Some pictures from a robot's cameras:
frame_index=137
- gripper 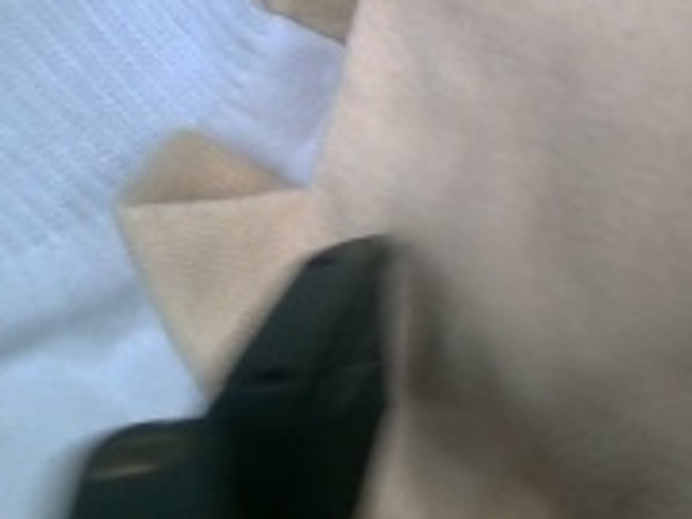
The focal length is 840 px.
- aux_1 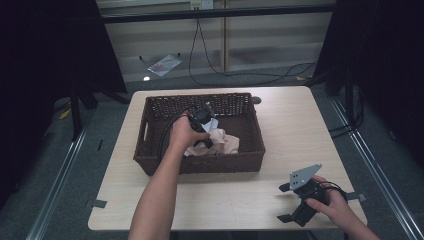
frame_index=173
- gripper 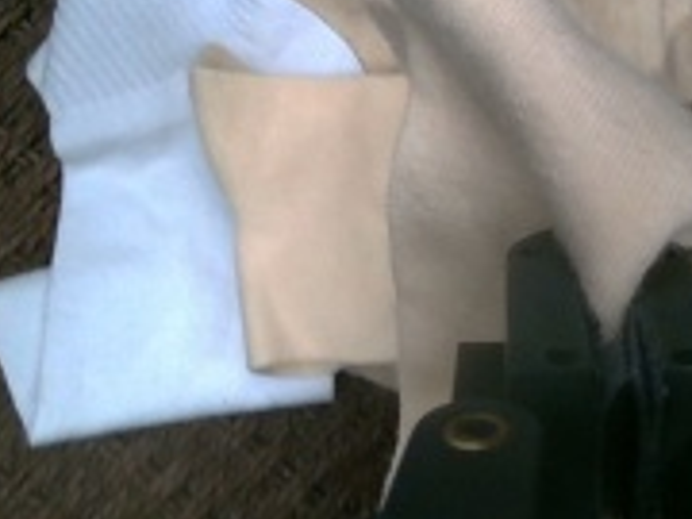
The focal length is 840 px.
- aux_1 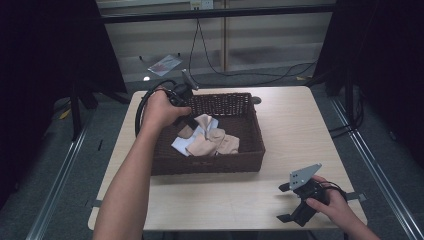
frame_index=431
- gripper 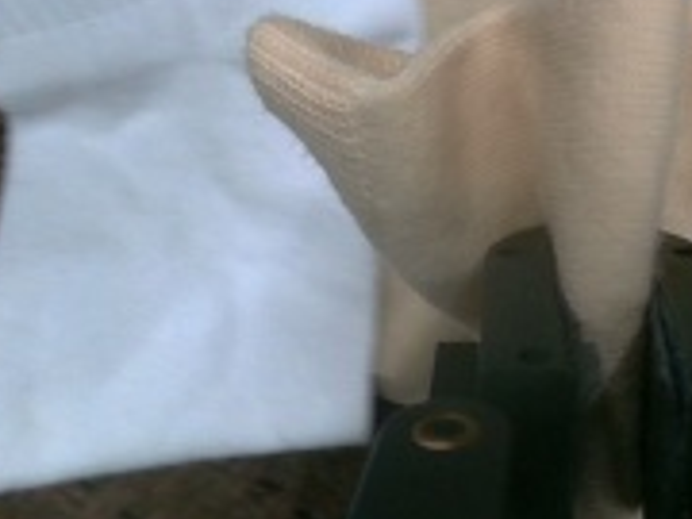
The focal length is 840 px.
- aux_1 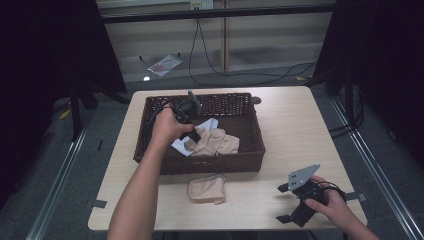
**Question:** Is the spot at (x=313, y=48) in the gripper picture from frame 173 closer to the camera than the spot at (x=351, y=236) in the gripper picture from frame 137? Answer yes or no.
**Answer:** No.

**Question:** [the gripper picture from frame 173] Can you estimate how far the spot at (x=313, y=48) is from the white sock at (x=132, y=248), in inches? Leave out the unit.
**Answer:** 3.0

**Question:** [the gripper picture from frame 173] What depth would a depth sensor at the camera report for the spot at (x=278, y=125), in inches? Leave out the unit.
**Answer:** 9.1

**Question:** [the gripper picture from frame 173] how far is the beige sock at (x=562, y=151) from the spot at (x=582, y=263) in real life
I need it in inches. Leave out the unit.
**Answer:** 0.6

